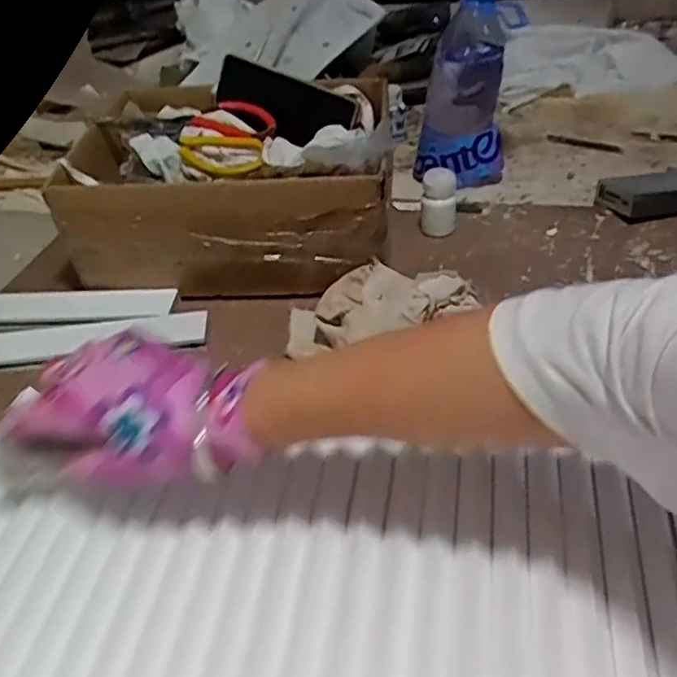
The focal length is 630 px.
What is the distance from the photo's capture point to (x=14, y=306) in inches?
25.33

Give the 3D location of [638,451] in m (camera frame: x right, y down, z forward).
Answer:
(0.131, 0.049, 0.275)

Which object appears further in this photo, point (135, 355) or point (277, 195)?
point (277, 195)

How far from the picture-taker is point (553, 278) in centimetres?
61.7

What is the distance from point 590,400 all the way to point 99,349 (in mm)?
289

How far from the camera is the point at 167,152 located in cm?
68.0

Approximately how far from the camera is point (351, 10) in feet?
3.31

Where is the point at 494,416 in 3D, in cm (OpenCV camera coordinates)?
(8.3, 4.2, 33.7)

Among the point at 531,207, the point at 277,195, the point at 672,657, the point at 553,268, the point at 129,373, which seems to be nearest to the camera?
the point at 672,657

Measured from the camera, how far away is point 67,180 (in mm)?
615

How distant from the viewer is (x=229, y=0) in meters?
1.09

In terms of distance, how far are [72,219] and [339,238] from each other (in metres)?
0.25

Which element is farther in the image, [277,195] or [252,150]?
[252,150]

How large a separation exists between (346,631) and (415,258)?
0.40 m

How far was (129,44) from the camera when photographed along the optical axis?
1.17m

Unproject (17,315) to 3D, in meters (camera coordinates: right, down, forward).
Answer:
(-0.326, -0.024, 0.639)

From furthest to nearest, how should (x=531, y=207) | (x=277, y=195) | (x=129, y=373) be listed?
(x=531, y=207) → (x=277, y=195) → (x=129, y=373)

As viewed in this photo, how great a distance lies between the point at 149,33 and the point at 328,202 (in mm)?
903

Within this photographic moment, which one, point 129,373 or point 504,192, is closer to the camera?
point 129,373

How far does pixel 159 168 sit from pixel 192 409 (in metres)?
0.41

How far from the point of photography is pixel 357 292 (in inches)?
21.68

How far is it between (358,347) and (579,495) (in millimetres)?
171

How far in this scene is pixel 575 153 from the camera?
81.7 centimetres
